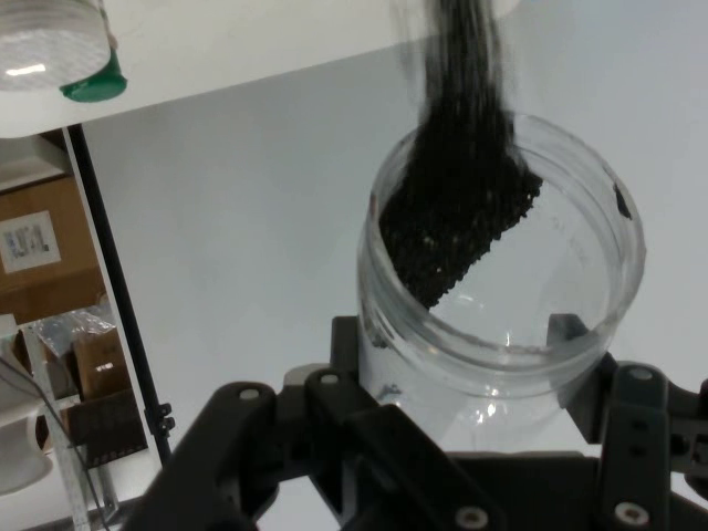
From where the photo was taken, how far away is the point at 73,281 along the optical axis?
1263 mm

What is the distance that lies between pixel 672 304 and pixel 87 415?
135.3 cm

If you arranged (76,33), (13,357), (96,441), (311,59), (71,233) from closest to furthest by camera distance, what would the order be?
(76,33) < (311,59) < (71,233) < (96,441) < (13,357)

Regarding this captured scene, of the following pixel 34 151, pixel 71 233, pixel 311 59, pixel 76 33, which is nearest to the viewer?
pixel 76 33

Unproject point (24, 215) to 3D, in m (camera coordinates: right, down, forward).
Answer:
(-0.618, -0.093, 1.264)

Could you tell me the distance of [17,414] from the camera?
2.350 meters

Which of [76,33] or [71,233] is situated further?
[71,233]

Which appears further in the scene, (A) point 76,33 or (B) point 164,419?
(B) point 164,419

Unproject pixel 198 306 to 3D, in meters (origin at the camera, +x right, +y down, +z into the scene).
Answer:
(-0.236, 0.064, 1.009)

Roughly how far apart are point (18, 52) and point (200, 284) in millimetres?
733

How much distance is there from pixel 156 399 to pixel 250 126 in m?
0.420

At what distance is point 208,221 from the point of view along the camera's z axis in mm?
1012

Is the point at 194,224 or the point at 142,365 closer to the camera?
the point at 142,365

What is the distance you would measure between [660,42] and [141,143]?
2.476ft

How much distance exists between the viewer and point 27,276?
1.262m

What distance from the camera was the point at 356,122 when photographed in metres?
0.990

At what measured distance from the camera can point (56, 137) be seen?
1278 mm

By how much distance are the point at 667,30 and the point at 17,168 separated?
1041 millimetres

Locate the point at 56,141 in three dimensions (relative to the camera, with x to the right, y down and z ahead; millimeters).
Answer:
(-563, -234, 1275)

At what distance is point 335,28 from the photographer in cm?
68.4

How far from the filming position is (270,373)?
99.4cm

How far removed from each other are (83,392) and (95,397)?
0.107 feet

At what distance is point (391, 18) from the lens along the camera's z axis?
70.0 cm
